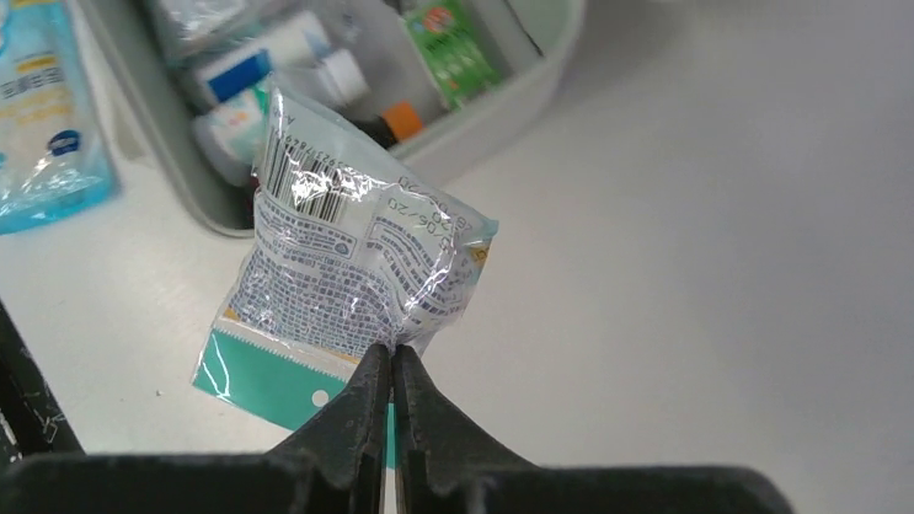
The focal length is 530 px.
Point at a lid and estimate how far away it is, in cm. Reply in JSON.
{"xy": [340, 68], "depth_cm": 30.1}
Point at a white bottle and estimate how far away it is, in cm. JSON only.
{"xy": [230, 128], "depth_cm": 29.6}
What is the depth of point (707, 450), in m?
0.309
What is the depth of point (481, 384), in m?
0.327
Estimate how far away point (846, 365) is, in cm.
30.0
